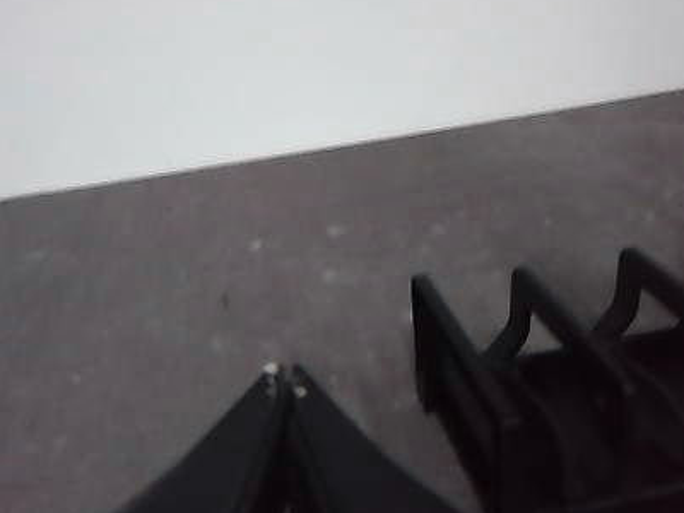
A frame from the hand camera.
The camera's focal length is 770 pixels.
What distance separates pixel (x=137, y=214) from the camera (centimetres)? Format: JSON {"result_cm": 68.9}
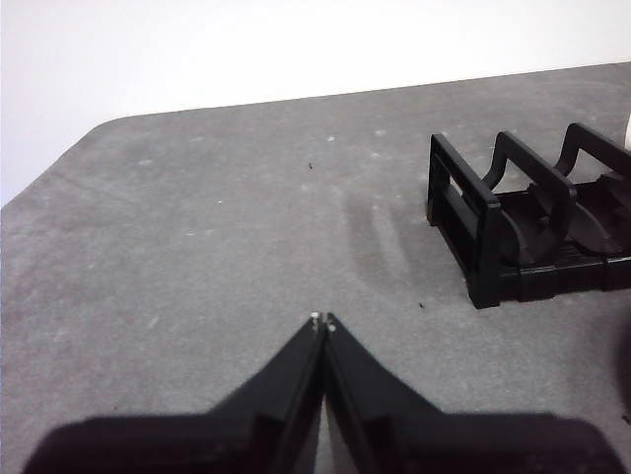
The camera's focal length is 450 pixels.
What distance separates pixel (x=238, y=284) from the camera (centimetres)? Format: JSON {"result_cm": 34.0}
